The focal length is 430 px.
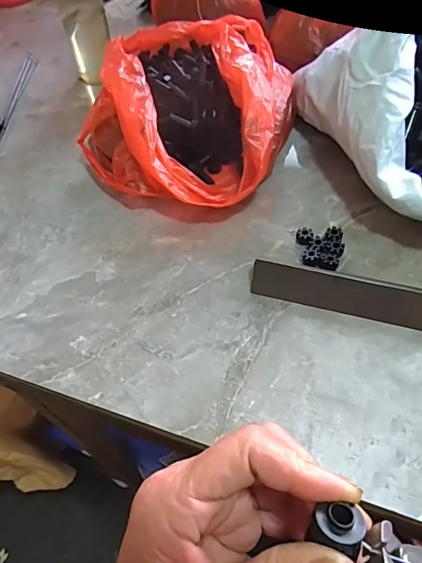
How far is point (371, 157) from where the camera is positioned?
46.0 cm

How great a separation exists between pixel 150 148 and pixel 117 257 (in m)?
0.132

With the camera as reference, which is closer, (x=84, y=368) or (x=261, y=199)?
(x=84, y=368)

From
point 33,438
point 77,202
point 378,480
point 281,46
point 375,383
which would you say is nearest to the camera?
point 378,480

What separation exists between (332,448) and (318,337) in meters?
0.105

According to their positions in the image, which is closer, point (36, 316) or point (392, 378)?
point (392, 378)

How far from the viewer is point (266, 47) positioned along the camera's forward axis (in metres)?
0.593

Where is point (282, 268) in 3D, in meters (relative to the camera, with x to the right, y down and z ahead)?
(0.077, -0.014, 0.459)

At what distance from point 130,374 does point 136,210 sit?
227 mm

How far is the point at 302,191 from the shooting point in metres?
0.550

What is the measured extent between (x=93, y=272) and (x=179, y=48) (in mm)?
391

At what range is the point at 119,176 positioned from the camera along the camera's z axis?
1.757 ft

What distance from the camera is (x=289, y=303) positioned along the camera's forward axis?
447mm

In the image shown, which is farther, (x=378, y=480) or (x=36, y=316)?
(x=36, y=316)

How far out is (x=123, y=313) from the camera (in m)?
0.456

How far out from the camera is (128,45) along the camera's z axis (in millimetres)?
635

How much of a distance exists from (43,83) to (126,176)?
373mm

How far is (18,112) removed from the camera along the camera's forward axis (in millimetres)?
711

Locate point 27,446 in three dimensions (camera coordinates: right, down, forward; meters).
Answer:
(-0.409, 0.367, 0.957)

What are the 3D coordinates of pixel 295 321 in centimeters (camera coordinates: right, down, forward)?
(8.5, 4.0, 43.4)

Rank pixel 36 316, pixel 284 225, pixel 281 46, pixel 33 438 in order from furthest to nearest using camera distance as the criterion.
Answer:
pixel 33 438 → pixel 281 46 → pixel 284 225 → pixel 36 316

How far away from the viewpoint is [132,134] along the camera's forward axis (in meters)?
0.513

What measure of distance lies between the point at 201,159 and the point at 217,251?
15.0cm
